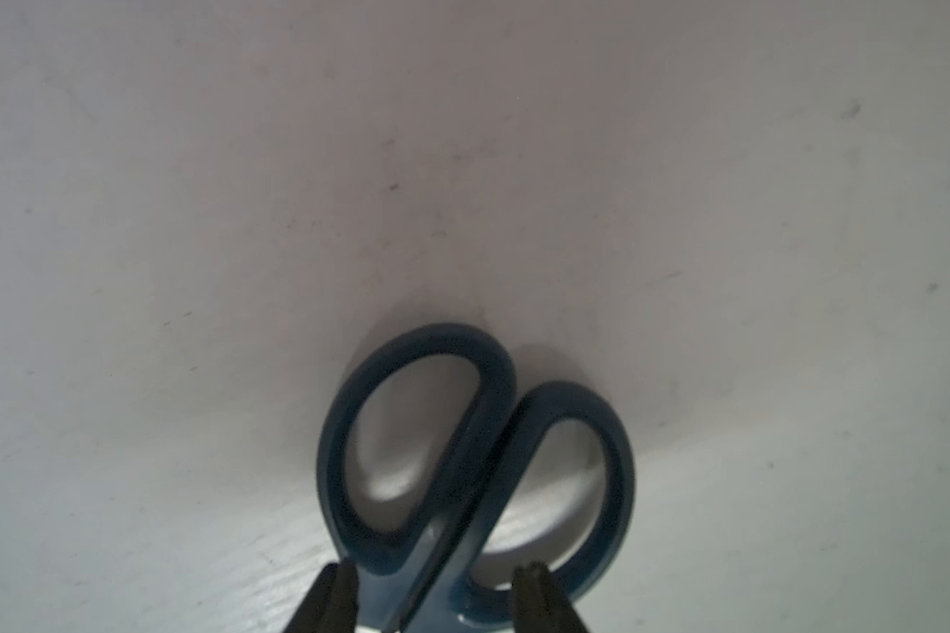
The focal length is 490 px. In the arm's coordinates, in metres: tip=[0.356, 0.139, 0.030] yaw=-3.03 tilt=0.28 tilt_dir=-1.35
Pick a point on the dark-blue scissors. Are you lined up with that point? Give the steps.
Dark-blue scissors: at (476, 442)
Going straight down, the gripper lands at: (429, 541)
Error right in the image ~ 0.009 m
Error up in the image ~ 0.021 m
Image right, in the arm's axes = (cos(yaw), sin(yaw)) = (cos(-3.03), sin(-3.03)) = (-0.994, -0.111)
Image up, in the arm's axes = (-sin(yaw), cos(yaw)) = (0.111, -0.994)
Move = error right * image right + error up * image up = 0.009 * (-0.994, -0.111) + 0.021 * (0.111, -0.994) = (-0.007, -0.022) m
Target = tip + move = (0.356, 0.139) + (-0.007, -0.022) = (0.349, 0.117) m
Distance to move = sqrt((-0.007)**2 + (-0.022)**2) = 0.023 m
Lined up (within 0.02 m)? 0.023 >= 0.02, so no
